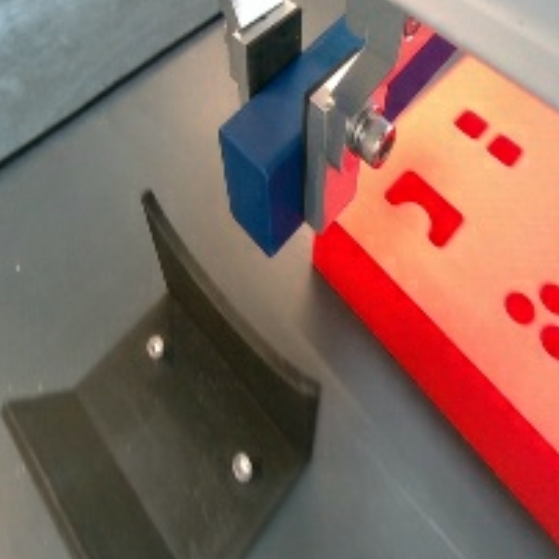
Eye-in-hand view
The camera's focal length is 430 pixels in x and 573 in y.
is point (92, 286) more distant from the lens than point (92, 491)
[A] Yes [B] No
Answer:
[A]
Give the depth of point (474, 535) relative to the camera.
[A] 15.5 inches [B] 8.8 inches
Answer:
[B]
Determine whether point (192, 40) is positioned farther from the camera than point (278, 161).
[A] No [B] Yes
Answer:
[B]
